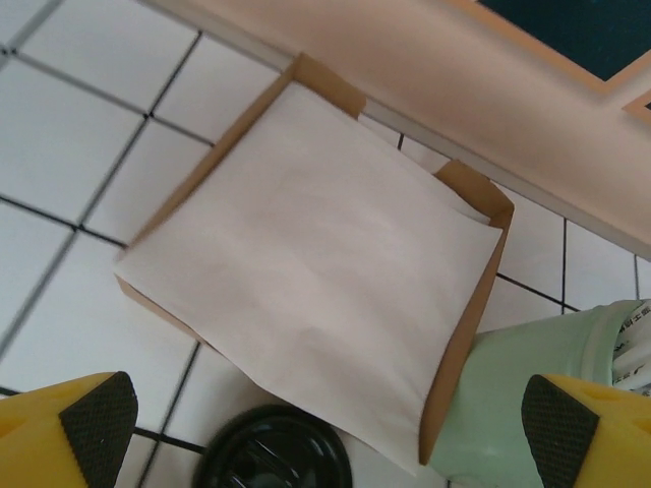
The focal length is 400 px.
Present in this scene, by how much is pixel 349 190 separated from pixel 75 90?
0.691ft

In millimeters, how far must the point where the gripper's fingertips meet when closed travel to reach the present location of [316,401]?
137

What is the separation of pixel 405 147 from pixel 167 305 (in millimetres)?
263

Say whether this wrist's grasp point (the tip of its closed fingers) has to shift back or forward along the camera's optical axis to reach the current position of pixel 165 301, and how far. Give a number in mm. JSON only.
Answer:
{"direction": "forward", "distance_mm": 115}

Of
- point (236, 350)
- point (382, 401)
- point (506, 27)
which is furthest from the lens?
point (506, 27)

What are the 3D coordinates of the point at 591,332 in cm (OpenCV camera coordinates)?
(12.3, 4.0, 18.2)

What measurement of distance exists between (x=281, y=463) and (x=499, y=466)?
122 millimetres

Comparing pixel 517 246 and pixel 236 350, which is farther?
pixel 517 246

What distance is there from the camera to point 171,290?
214 mm

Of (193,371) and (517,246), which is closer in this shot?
(193,371)

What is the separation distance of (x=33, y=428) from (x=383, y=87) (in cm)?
38.3

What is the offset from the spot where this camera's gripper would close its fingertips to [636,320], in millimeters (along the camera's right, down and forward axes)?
(131, -3, 75)

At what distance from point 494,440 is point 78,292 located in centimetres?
25.6

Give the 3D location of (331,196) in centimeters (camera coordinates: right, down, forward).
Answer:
(0.5, -3.6, 28.9)

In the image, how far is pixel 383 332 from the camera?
0.874ft

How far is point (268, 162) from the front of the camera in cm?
28.2

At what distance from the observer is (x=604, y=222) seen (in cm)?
44.6

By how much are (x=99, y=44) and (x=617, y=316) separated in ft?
1.247

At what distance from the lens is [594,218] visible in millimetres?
444

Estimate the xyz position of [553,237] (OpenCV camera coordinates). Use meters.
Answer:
(0.234, -0.009, 0.406)

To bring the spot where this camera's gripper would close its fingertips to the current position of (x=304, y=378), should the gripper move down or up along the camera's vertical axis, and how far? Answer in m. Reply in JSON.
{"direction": "down", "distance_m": 0.041}

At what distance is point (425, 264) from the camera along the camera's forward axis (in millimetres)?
296

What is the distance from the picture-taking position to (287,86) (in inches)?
12.27

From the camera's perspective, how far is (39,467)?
66mm

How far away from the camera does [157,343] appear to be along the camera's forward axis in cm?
25.1

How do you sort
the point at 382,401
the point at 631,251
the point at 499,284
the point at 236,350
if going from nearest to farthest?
the point at 236,350 < the point at 382,401 < the point at 499,284 < the point at 631,251

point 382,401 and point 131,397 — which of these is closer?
point 131,397
